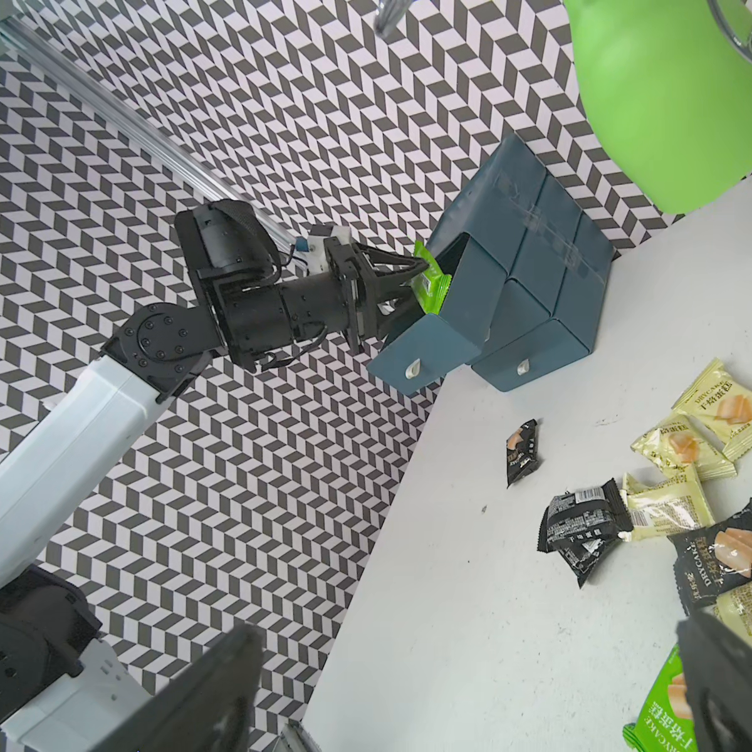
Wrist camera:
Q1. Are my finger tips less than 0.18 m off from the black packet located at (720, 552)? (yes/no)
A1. No.

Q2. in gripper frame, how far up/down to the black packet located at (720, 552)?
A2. 0.118 m down.

